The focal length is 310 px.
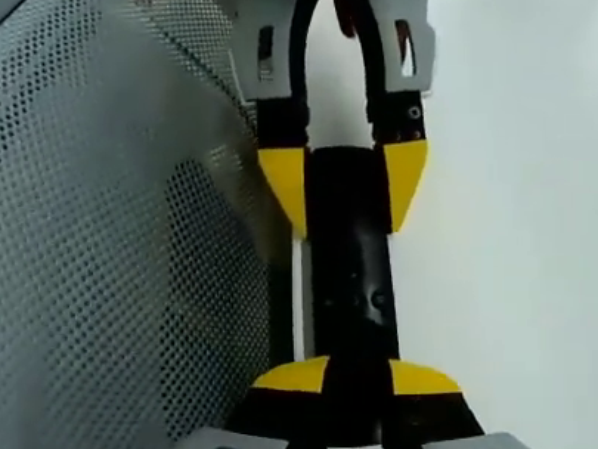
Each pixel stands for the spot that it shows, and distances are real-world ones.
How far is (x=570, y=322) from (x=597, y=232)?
71 millimetres

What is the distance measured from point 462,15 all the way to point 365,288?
1.019 feet

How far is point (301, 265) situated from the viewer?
15.9 cm

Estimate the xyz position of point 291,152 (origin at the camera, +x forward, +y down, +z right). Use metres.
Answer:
(0.132, -0.031, -0.004)

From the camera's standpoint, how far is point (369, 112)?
0.13m

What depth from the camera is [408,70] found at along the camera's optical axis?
116 millimetres

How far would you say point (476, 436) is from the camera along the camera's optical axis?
0.177ft

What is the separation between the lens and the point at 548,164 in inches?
6.46

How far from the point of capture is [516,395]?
0.382 ft

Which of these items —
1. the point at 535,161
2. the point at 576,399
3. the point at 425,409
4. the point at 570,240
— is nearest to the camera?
the point at 425,409

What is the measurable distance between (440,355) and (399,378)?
6.2 cm

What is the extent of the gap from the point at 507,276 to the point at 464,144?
3.59 inches

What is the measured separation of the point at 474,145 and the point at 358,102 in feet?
0.28

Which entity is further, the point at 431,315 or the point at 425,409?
the point at 431,315

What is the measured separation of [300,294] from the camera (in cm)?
15.5

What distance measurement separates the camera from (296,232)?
0.528 feet

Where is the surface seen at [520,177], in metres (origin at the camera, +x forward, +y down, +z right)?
(0.164, -0.030, 0.142)

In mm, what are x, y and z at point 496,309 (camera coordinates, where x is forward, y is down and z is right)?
(137, 47, 103)

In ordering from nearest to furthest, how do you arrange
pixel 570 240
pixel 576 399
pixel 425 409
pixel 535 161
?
pixel 425 409 → pixel 576 399 → pixel 570 240 → pixel 535 161

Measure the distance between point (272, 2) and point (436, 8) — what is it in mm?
256

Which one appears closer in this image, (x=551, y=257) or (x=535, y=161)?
(x=551, y=257)

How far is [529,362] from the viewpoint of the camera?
0.399 ft
